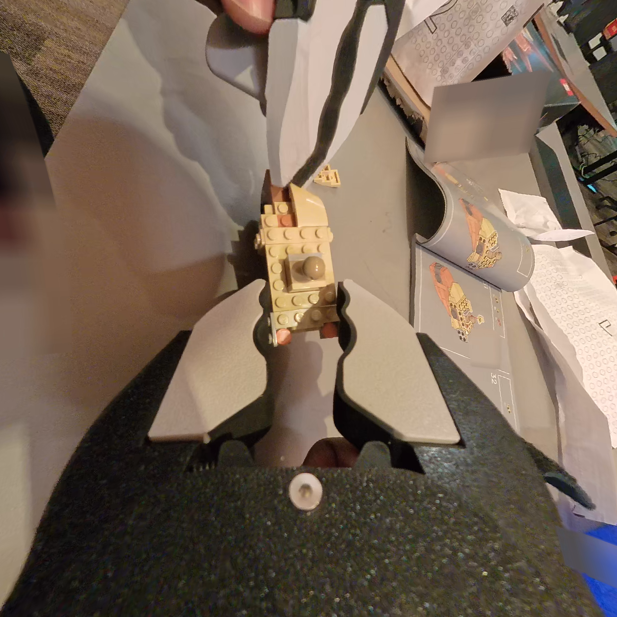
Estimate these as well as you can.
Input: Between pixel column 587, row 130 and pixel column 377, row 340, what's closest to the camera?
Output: pixel column 377, row 340
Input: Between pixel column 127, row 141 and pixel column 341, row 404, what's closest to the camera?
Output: pixel column 341, row 404
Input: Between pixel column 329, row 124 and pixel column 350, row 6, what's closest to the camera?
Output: pixel column 350, row 6
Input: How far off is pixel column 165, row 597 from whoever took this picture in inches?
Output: 1.5
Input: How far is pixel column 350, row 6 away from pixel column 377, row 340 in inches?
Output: 5.0
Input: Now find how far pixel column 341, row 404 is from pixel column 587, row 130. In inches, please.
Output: 252.5
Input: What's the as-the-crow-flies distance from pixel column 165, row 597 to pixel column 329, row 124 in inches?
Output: 6.3
